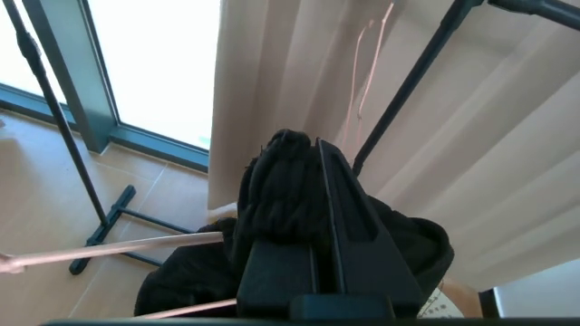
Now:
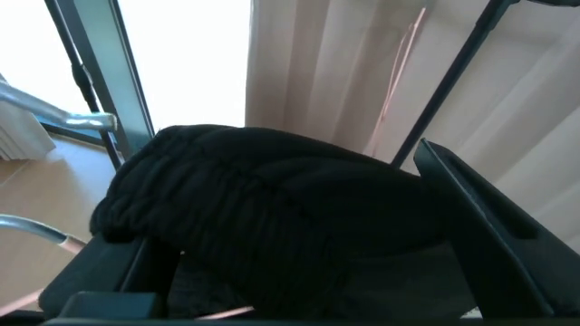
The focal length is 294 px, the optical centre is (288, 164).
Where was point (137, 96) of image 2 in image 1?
[98, 74]
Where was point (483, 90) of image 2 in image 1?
[447, 91]
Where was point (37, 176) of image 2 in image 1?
out of view
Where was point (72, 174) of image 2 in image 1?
[22, 154]
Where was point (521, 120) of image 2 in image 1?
[479, 123]
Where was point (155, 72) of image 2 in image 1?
[119, 50]
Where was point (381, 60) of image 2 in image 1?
[352, 54]
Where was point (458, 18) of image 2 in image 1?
[426, 18]
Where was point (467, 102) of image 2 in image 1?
[431, 102]
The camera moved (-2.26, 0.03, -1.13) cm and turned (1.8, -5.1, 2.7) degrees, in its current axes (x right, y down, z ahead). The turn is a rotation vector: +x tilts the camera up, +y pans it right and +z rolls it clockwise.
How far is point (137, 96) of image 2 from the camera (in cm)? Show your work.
In image 1: (98, 74)
Lens distortion: small
Without the rotation = (98, 74) rotated by (-1.8, 5.1, -2.7) degrees = (131, 96)
Parallax in x = 131 - 137 = -6 px, too small to triangulate
Depth ≈ 131.3 cm
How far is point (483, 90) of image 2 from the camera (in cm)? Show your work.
In image 1: (447, 91)
Lens distortion: small
Without the rotation = (447, 91) rotated by (-1.8, 5.1, -2.7) degrees = (478, 89)
Parallax in x = 478 - 483 = -5 px, too small to triangulate
Depth ≈ 67.9 cm
